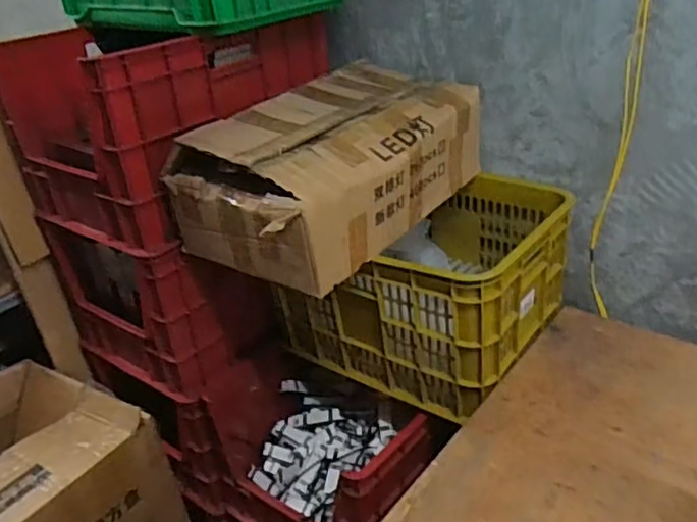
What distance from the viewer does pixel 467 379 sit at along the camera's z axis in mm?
1052

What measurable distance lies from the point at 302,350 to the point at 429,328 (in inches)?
15.00

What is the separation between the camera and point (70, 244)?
1.30 metres

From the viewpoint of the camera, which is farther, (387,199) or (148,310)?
(148,310)

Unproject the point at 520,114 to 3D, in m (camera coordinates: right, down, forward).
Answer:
(0.332, -0.283, 1.204)

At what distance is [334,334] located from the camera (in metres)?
1.24

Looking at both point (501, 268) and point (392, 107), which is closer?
point (501, 268)

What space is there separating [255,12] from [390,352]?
2.094 ft

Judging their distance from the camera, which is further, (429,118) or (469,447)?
(429,118)

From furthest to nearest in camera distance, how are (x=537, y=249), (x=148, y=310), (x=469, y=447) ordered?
(x=148, y=310) → (x=537, y=249) → (x=469, y=447)

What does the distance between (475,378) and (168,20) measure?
0.81 meters

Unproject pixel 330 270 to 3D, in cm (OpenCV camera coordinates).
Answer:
(-2.7, 1.5, 93.8)

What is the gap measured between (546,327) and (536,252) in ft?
0.69

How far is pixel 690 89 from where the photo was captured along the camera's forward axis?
3.302 feet

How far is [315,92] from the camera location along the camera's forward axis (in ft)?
3.88

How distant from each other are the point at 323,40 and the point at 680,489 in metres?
1.09

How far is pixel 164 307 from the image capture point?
1.14m

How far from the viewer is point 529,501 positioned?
0.86 m

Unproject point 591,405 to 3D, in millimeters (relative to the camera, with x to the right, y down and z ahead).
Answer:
(395, 235, 1011)

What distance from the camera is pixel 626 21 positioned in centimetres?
102.9

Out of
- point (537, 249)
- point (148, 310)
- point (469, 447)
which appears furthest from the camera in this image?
point (148, 310)

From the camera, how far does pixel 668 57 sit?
1.01m

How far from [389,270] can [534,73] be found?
1.549ft
